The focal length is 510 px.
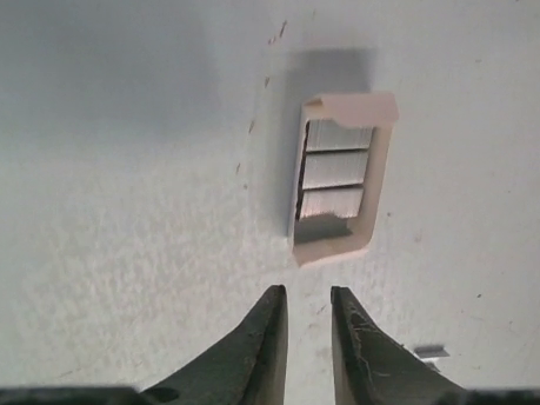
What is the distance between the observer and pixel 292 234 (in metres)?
0.190

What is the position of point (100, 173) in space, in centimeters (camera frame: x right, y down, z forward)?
(-5.0, -0.8, 15.5)

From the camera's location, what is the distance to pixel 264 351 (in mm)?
93

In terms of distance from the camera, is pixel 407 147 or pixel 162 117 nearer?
pixel 162 117

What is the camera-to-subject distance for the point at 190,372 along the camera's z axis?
0.278ft

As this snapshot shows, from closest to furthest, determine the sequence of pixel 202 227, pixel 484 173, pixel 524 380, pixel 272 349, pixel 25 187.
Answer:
1. pixel 272 349
2. pixel 25 187
3. pixel 202 227
4. pixel 484 173
5. pixel 524 380

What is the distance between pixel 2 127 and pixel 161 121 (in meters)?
0.041

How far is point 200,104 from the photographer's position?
6.24 inches

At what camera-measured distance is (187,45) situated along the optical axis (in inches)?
5.87

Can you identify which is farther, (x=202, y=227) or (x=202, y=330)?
(x=202, y=330)

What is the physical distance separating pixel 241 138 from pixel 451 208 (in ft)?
0.379

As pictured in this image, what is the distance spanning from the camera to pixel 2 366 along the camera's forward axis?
6.72 inches

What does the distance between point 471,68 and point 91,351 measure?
17.9 cm

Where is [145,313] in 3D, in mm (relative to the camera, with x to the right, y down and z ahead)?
(-45, 40, 185)

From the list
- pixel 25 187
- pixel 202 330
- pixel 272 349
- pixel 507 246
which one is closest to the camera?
pixel 272 349

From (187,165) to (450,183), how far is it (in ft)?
0.399

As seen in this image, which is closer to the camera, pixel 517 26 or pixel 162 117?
pixel 162 117

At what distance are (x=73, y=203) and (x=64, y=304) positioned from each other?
0.037 m

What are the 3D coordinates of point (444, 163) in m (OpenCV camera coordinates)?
(0.076, -0.017, 0.216)

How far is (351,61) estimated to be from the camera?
0.569 ft

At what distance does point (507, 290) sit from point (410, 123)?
0.152 meters

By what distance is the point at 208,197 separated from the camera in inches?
6.88

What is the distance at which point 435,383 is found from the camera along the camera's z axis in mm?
75
